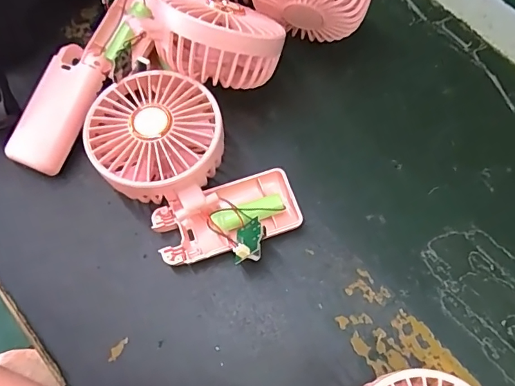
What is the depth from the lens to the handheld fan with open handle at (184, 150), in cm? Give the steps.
Edge pixels: (121, 80), (256, 260)
True size across the view ≈ 15.0 cm
Apparent size = √((256 − 121)² + (260 − 80)²) = 225 px
Focal length ≈ 450 px
Distance from the camera = focal length × true size / apparent size = 450 × 15.0 / 225 = 30.0 cm
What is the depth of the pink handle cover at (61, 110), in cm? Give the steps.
Edge pixels: (91, 53), (30, 168)
True size across the view ≈ 9.2 cm
Apparent size = √((91 − 30)² + (168 − 53)²) = 130 px
Distance from the camera = focal length × true size / apparent size = 450 × 9.2 / 130 = 31.8 cm
